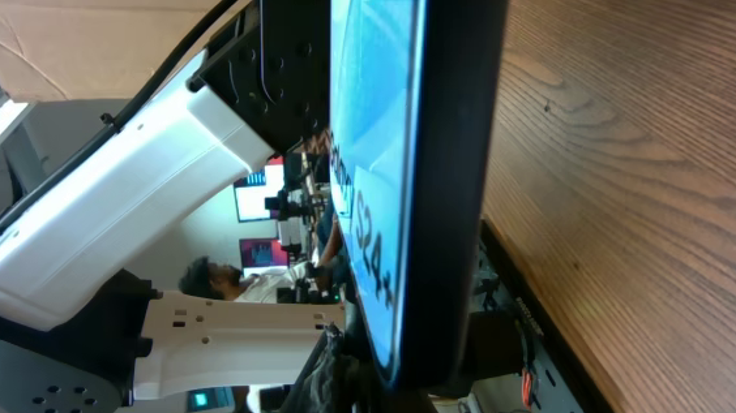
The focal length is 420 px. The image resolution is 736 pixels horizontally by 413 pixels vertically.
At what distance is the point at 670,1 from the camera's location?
26.4cm

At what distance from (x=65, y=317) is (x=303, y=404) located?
0.858 ft

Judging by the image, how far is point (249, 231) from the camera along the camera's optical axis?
3498 millimetres

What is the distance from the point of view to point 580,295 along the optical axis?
36.9 centimetres

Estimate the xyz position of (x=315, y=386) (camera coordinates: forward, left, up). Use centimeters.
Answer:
(6.7, 0.8, -2.8)

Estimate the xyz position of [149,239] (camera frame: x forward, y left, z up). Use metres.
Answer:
(0.245, 0.126, -0.019)

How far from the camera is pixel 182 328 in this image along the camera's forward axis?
303 mm

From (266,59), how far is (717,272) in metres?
0.282

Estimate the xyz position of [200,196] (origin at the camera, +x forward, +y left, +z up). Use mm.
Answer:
(235, 93, 6)

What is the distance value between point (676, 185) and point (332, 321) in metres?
0.261

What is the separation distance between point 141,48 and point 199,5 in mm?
120

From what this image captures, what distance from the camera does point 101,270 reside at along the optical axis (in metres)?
0.247

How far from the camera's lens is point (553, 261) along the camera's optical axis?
399 mm

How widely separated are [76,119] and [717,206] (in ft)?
14.247

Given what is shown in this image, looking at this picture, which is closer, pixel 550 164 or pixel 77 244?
pixel 77 244

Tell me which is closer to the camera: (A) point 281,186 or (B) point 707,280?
(B) point 707,280

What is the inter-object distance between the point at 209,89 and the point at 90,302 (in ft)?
0.570

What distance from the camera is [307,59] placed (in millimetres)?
192

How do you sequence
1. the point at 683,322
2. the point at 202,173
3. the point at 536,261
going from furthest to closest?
the point at 536,261, the point at 683,322, the point at 202,173

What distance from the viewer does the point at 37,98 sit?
70.2cm

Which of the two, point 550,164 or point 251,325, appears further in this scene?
point 550,164

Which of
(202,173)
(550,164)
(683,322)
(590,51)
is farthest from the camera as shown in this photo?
(550,164)

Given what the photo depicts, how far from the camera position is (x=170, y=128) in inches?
8.37
